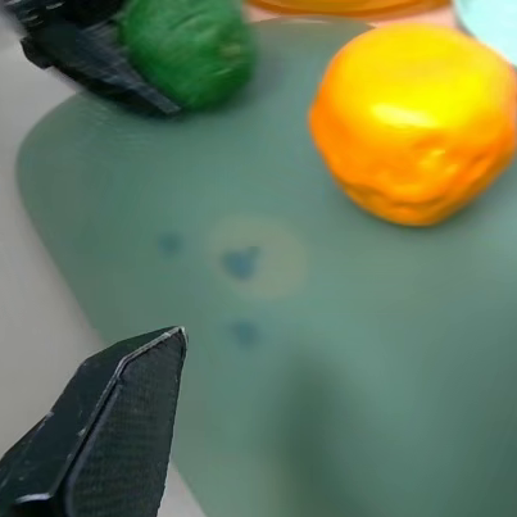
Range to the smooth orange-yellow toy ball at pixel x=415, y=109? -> approximately 0.158m
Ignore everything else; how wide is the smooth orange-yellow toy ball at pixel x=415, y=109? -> approximately 0.067m
